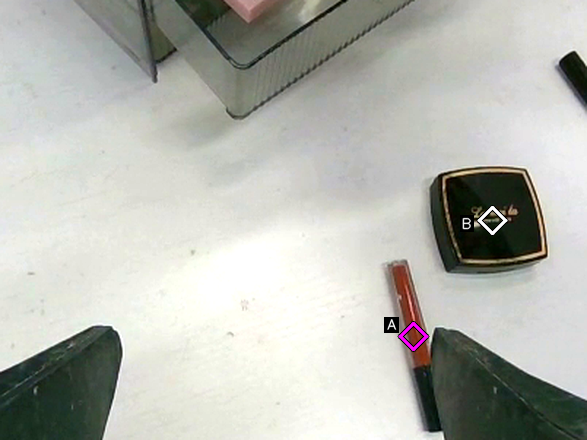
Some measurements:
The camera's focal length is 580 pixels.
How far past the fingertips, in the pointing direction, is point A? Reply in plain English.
Around 109 millimeters to go.
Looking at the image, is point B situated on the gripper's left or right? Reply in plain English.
Right.
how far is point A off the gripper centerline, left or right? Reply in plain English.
Probably 77 millimeters right.
